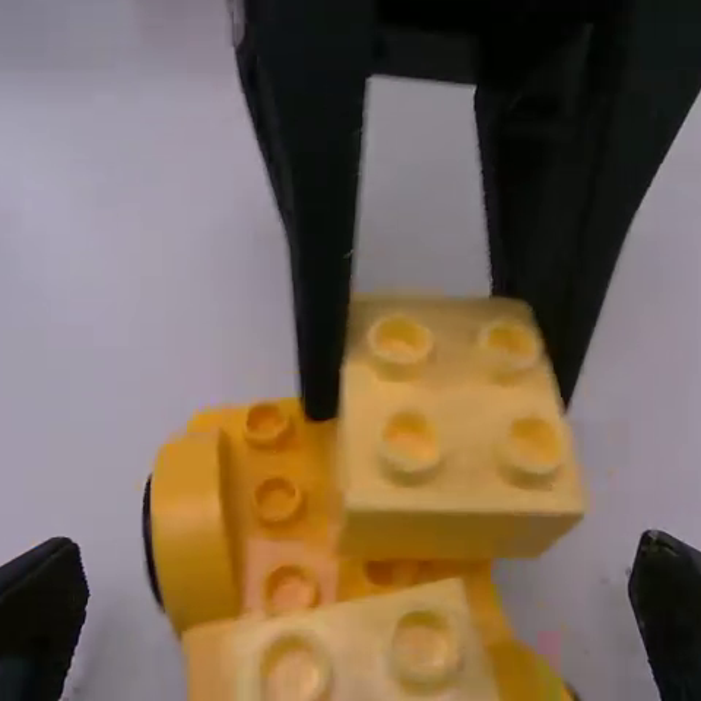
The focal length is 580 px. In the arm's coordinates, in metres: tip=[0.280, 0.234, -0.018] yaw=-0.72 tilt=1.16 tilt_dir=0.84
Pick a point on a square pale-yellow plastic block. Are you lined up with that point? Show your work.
Square pale-yellow plastic block: pixel (459, 466)
Spot straight below the gripper: (356, 567)
Error right in the picture ≈ 0.014 m
Error up in the picture ≈ 0.003 m
Picture right, in the arm's axes = (cos(yaw), sin(yaw)) = (cos(-0.72), sin(-0.72)) = (0.752, -0.659)
Picture up, in the arm's axes = (-sin(yaw), cos(yaw)) = (0.659, 0.752)
Move = error right × picture right + error up × picture up = 0.014 × (0.752, -0.659) + 0.003 × (0.659, 0.752) = (0.013, -0.007) m
Target = tip + move = (0.280, 0.234) + (0.013, -0.007) = (0.293, 0.227) m
Length of the move = √(0.013² + (-0.007)²) = 0.015 m
Lined up (within 0.02 m)? 0.015 < 0.02, so yes
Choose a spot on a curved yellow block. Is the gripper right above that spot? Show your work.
Curved yellow block: pixel (193, 554)
Spot straight below the gripper: (356, 567)
Error right in the picture ≈ -0.024 m
Error up in the picture ≈ -0.003 m
Picture right, in the arm's axes = (cos(yaw), sin(yaw)) = (cos(-0.72), sin(-0.72)) = (0.752, -0.659)
Picture up, in the arm's axes = (-sin(yaw), cos(yaw)) = (0.659, 0.752)
Move = error right × picture right + error up × picture up = -0.024 × (0.752, -0.659) + (-0.003) × (0.659, 0.752) = (-0.020, 0.014) m
Target = tip + move = (0.280, 0.234) + (-0.020, 0.014) = (0.260, 0.248) m
Length of the move = √((-0.020)² + 0.014²) = 0.024 m
Lined up (within 0.02 m)? 0.024 ≥ 0.02, so no
